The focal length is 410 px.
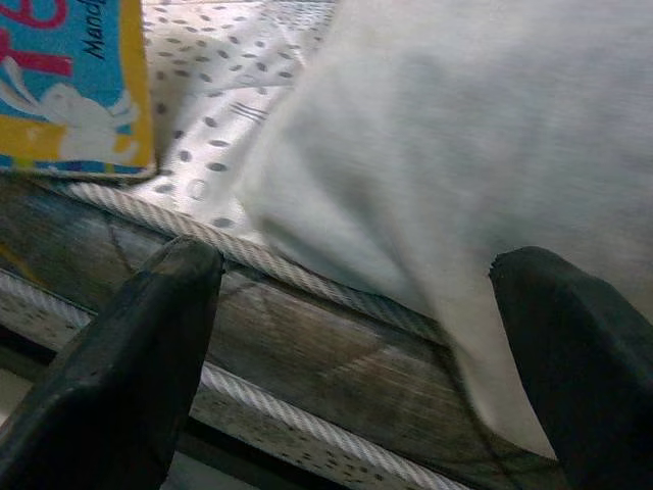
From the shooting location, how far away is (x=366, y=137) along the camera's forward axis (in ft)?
0.403

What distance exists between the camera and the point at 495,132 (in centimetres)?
10.3

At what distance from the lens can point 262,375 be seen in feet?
0.635

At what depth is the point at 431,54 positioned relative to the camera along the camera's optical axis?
0.365 feet

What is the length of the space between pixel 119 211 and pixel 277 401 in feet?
0.369

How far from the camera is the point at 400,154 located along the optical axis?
0.117 metres

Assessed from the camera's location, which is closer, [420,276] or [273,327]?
[420,276]

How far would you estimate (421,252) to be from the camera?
12.1 centimetres

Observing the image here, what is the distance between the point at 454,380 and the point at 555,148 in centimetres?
9.6

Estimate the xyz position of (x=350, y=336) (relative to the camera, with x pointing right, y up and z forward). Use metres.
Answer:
(0.009, -0.037, 0.165)

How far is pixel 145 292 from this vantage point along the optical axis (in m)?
0.068

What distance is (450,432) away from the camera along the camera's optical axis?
0.565ft

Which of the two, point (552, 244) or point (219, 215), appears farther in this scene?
point (219, 215)

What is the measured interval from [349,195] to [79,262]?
0.459 feet

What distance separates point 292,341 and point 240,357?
0.033 m

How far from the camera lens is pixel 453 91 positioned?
107 millimetres

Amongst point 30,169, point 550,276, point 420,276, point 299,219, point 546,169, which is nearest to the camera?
point 550,276

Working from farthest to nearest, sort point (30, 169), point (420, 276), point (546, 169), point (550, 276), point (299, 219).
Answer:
point (30, 169) > point (299, 219) > point (420, 276) > point (546, 169) > point (550, 276)

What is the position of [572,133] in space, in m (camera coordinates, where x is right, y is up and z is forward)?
(0.057, 0.025, 0.096)

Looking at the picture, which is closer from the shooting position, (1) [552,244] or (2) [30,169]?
(1) [552,244]

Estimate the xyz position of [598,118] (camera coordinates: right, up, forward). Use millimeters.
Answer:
(61, 28, 93)

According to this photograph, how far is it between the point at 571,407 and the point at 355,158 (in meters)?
0.084
